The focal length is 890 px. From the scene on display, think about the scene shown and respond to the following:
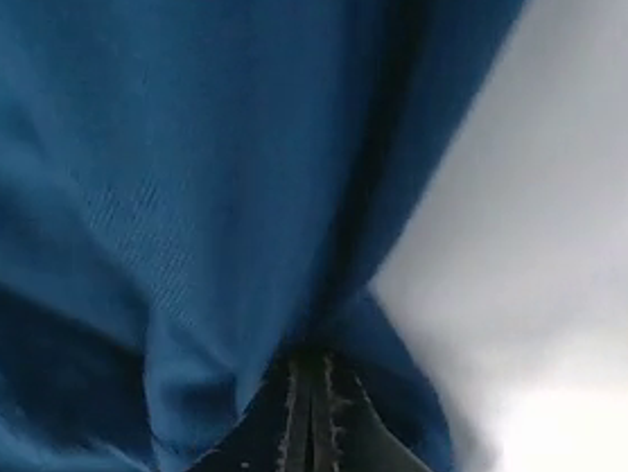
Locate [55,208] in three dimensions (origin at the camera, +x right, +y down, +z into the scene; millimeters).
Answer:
(-48, -5, 163)

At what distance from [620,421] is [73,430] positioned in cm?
10.7

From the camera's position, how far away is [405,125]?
0.407 ft

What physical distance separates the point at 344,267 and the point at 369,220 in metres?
0.011

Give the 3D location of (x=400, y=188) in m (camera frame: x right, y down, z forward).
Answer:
(0.012, -0.006, 0.130)

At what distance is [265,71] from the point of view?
0.410 ft

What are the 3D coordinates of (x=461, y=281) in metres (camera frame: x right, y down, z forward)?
(0.022, 0.007, 0.132)

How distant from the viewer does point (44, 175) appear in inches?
6.21

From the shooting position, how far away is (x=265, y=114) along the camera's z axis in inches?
5.09

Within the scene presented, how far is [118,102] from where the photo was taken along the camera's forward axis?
0.132m

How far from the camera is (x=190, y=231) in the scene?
14.2cm

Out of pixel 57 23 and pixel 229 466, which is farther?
pixel 57 23

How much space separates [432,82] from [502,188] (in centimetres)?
1.7

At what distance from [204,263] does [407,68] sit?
0.155ft

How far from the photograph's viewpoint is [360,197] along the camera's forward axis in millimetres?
138

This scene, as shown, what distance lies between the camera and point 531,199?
0.119 metres

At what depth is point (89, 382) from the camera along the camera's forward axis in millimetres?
178

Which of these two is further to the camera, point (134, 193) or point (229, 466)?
point (134, 193)

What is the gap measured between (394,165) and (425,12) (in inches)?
0.89

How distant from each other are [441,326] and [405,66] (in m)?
0.041
